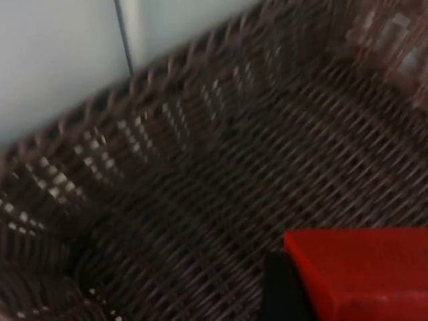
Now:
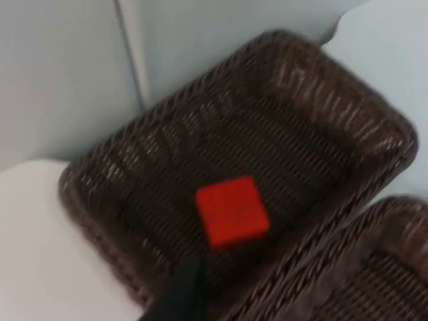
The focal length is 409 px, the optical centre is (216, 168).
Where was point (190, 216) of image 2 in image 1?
[206, 270]
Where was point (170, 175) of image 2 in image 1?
[172, 191]
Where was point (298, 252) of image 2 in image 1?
out of view
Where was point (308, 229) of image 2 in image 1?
out of view
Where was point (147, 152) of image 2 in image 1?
[133, 150]
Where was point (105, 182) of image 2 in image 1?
[48, 205]
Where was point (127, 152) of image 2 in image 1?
[93, 150]
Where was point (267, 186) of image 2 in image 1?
[343, 218]
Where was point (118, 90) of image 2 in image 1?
[84, 33]
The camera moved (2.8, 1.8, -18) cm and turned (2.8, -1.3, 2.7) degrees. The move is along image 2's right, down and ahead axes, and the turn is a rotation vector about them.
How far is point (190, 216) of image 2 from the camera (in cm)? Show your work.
Same point in image 1: (206, 270)
Lens distortion: small
Corrected for the turn = (206, 270) rotated by (-2.8, 1.3, -2.7) degrees = (221, 292)
Parallax in y = 292 - 216 = 76 px
Pixels from centre = 292 - 168 = 124 px
Depth = (focal length × move down - pixels from centre × move ahead) / parallax = (409 × 1.8 - 124 × (-18)) / 76 = (736.2 - (-2232)) / 76 = 2968.2 / 76 = 39.1 cm
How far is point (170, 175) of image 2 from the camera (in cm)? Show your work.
Same point in image 1: (172, 191)
Lens distortion: small
Corrected for the turn = (172, 191) rotated by (-2.8, 1.3, -2.7) degrees = (183, 213)
Parallax in y = 213 - 175 = 38 px
Pixels from centre = 213 - 168 = 45 px
Depth = (focal length × move down - pixels from centre × move ahead) / parallax = (409 × 1.8 - 45 × (-18)) / 38 = (736.2 - (-810)) / 38 = 1546.2 / 38 = 40.7 cm
